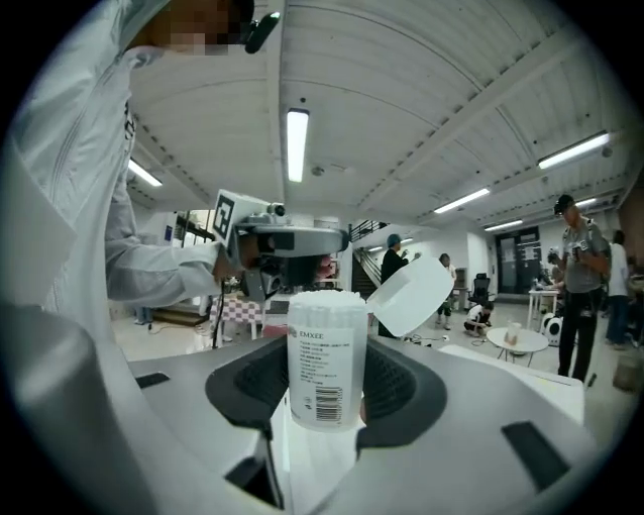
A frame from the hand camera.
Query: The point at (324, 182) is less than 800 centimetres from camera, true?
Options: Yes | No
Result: Yes
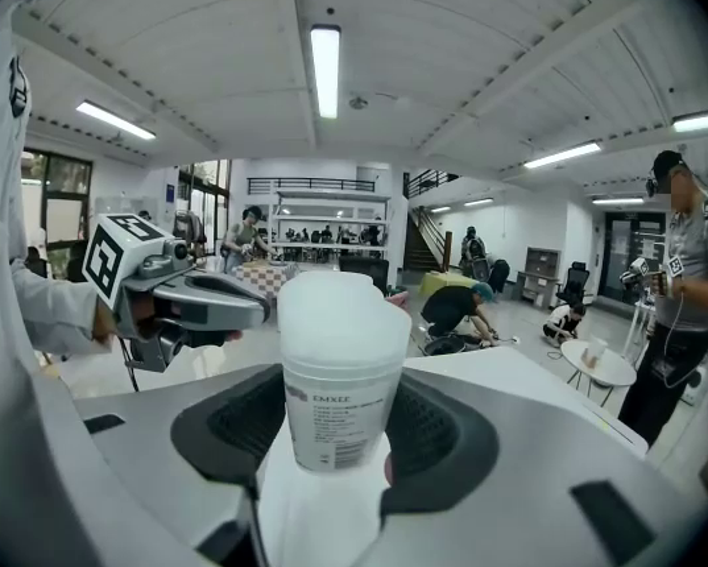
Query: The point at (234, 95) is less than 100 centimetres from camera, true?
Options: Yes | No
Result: No
